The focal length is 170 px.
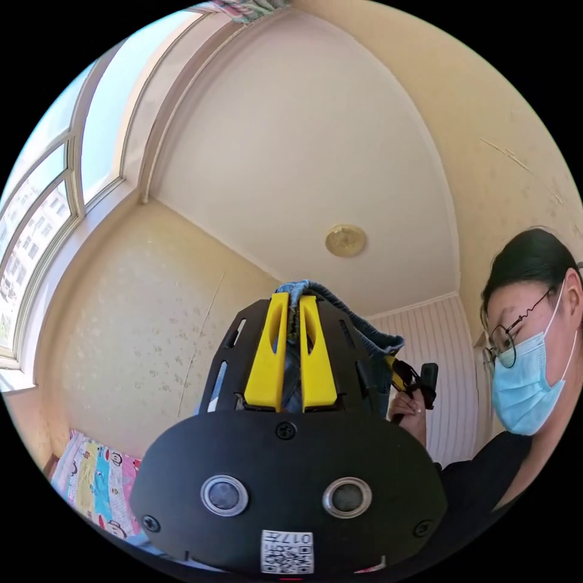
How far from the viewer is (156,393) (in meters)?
1.07

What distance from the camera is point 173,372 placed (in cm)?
124.6

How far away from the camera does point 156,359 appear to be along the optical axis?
1183mm

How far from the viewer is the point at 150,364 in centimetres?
113.1

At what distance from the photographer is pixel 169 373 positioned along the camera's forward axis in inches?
48.02

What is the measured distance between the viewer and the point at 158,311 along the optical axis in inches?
52.33
